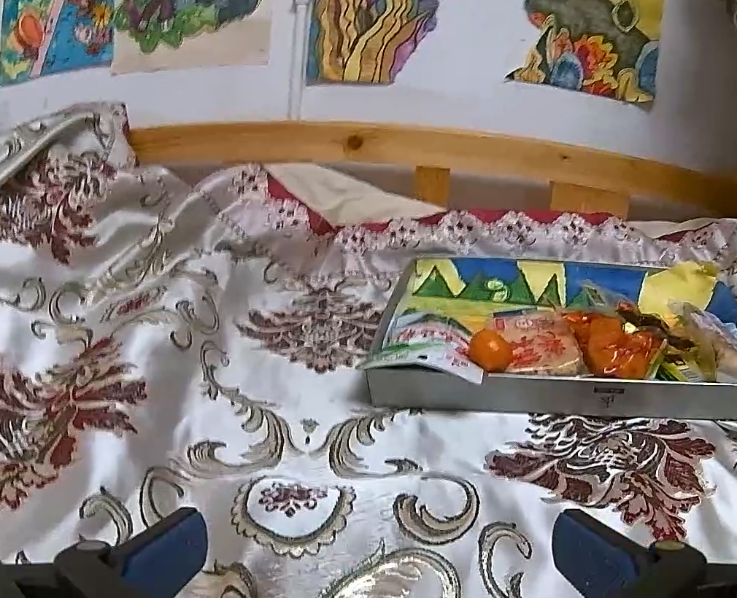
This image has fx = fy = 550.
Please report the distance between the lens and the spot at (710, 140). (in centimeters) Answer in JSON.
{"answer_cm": 71.2}

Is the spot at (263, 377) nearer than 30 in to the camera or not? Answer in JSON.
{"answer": true}

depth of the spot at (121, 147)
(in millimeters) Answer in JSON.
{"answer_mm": 618}

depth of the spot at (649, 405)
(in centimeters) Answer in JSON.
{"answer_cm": 35.6}

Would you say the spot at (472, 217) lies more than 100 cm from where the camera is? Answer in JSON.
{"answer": false}

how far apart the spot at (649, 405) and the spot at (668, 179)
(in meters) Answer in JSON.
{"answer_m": 0.470}

